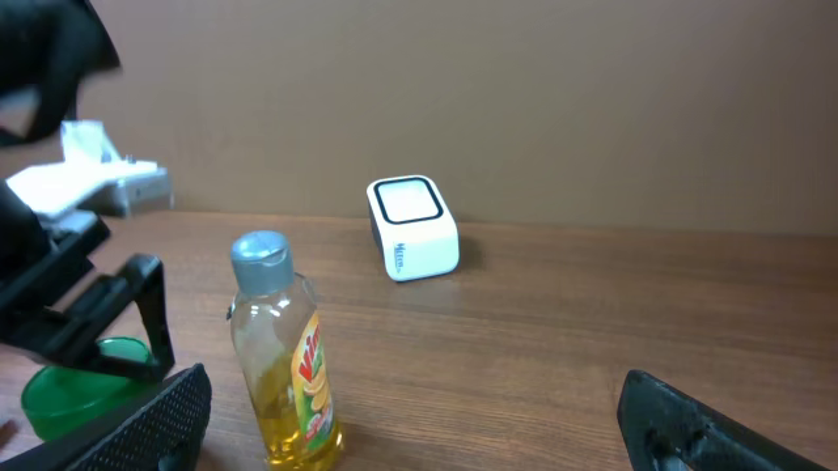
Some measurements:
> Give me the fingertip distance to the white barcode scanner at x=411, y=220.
403 millimeters
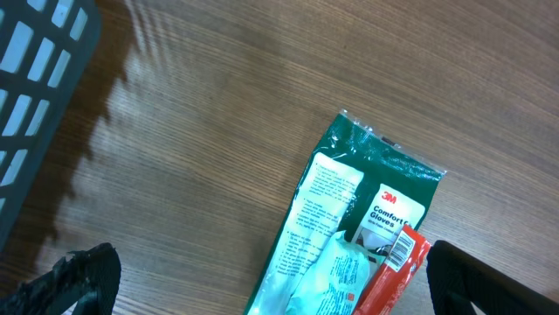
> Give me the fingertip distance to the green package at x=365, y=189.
195 millimeters
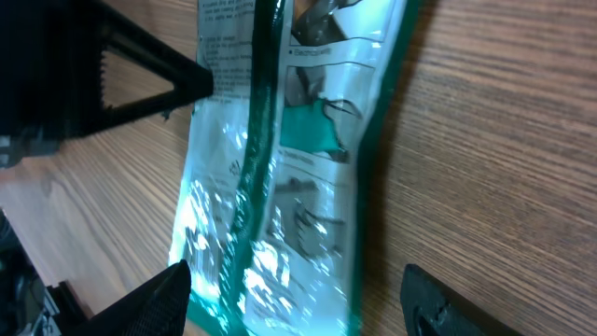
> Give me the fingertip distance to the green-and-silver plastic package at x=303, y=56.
96 millimeters
